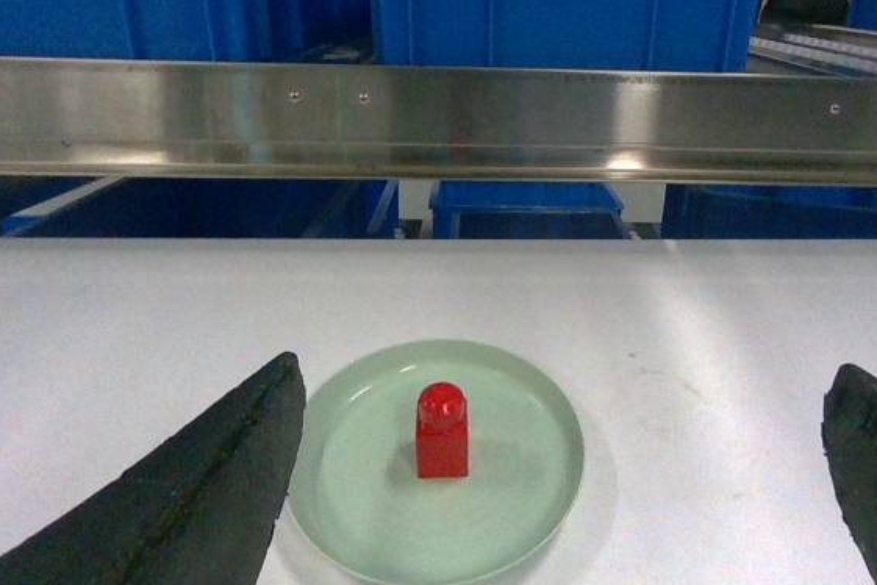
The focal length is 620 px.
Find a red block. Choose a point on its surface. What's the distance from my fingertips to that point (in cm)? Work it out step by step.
Where the fingertips would meet: at (564, 374), depth: about 10.1 cm
Red block: at (443, 430), depth: about 36.1 cm
Forward = object depth - fingertip depth = 36.1 - 10.1 = 26.0 cm
Right of the fingertips: about -4.7 cm
Down from the fingertips: about 9.2 cm
Total distance = sqrt(forward^2 + right^2 + down^2) = sqrt(26.0^2 + (-4.7)^2 + 9.2^2) = 28.0 cm
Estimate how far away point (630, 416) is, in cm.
43.2
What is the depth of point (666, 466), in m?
0.395
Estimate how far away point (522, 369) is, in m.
0.446
